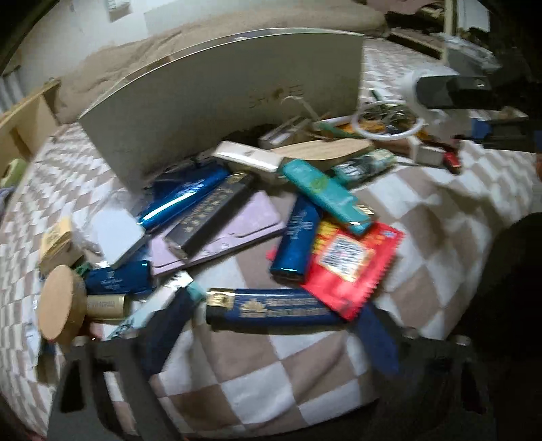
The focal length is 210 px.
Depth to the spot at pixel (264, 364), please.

Roughly 10.6 cm.

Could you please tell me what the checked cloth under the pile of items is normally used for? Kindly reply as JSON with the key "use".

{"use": "covering a surface such as a bed or table"}

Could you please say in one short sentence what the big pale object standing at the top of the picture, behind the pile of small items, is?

It is a large, pale, open-topped container with a curved rim.

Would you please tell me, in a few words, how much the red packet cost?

Can't tell from the photo.

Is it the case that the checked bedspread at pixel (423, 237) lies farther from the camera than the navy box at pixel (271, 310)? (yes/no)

Yes.

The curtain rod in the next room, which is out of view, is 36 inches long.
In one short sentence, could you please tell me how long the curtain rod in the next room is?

The curtain rod in the next room is 36 inches long.

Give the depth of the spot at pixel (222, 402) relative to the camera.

Roughly 9.4 cm.

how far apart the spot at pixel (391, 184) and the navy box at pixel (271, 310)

Roughly 15.1 cm.

